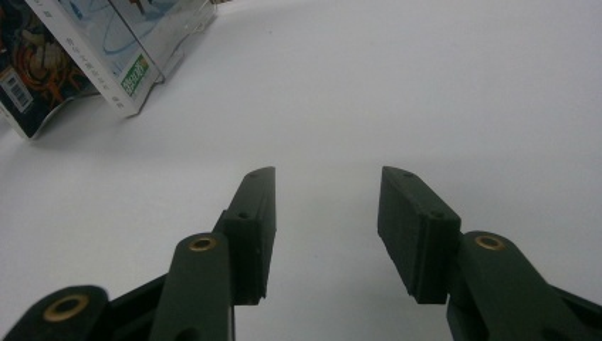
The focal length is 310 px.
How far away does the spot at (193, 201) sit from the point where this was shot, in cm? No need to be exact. 18 cm
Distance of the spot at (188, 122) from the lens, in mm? 238 mm
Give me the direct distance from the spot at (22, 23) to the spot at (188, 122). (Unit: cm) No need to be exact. 18 cm
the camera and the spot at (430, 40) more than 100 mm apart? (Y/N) Y
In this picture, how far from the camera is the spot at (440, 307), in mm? 110 mm
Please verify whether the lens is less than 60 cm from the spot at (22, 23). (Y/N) Y
